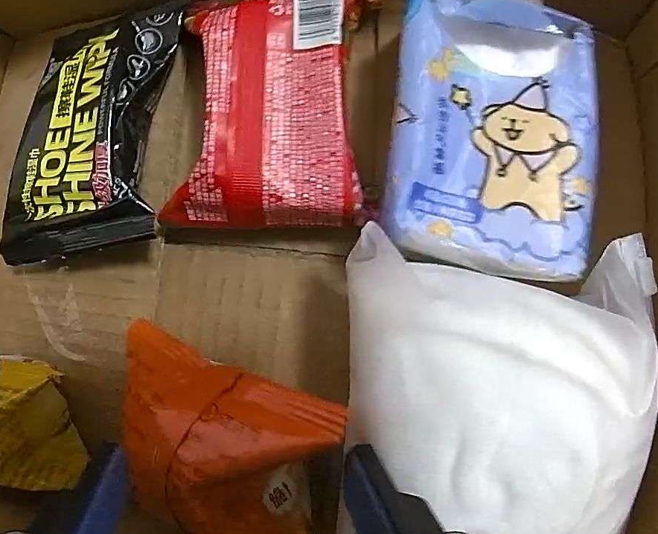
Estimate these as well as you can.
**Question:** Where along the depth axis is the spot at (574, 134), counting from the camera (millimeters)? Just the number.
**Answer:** 140

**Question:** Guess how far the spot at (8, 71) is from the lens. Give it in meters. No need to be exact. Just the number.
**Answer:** 0.19

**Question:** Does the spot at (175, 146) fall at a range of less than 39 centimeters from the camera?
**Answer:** Yes

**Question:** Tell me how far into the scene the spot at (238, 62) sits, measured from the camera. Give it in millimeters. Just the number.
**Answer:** 154

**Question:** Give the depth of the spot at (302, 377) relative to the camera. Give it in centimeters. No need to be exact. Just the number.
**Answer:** 16

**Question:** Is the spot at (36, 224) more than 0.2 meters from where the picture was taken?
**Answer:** No

